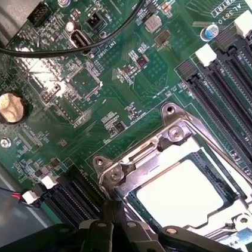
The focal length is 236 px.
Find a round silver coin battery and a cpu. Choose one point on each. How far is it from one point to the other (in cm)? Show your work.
Round silver coin battery: pixel (11, 107), depth ~ 15.8 cm
Cpu: pixel (179, 193), depth ~ 14.8 cm
Offset in the image plane ~ 12.3 cm
Depth offset = 15.8 - 14.8 = 1.0 cm
Straight-line distance = sqrt(offset in the image plane**2 + depth offset**2) = sqrt(12.3**2 + 1.0**2) = 12.3 cm
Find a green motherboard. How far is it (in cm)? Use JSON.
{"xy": [81, 83], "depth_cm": 14.8}
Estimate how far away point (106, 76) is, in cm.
14.3
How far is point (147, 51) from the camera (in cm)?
13.4
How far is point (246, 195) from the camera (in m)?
0.144
